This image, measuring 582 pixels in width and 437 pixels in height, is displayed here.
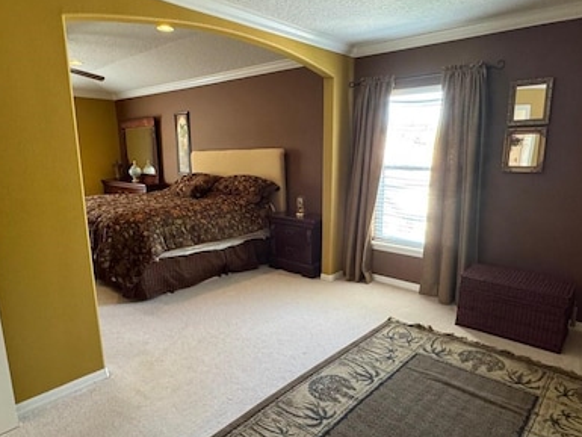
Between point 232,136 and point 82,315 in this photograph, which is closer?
point 82,315

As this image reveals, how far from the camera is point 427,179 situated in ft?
12.4

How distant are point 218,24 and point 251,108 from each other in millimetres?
2357

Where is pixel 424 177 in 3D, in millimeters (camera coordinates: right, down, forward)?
(1329, -397, 3803)

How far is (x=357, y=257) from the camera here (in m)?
4.16

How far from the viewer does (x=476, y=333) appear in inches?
117

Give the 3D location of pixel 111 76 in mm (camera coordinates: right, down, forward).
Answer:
(-2763, -2175, 6089)

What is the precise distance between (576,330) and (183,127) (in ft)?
18.7

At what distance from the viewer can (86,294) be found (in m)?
2.33

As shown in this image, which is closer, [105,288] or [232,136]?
[105,288]

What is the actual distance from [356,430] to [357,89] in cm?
325

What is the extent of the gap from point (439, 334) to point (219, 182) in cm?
334

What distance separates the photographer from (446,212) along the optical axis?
136 inches

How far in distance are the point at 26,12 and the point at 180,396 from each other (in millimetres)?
2201

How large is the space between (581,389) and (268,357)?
1954 mm

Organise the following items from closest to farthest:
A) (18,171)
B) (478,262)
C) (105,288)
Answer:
(18,171) < (478,262) < (105,288)

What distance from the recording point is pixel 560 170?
2.97 m

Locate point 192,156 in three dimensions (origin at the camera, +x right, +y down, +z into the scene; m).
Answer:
(-1.51, -0.94, 6.02)

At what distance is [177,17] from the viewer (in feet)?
8.46

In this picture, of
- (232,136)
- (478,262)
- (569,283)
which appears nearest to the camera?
(569,283)

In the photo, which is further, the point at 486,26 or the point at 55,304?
the point at 486,26

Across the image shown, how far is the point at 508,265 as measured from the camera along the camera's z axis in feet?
10.7

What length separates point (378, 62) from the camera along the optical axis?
3.94 m
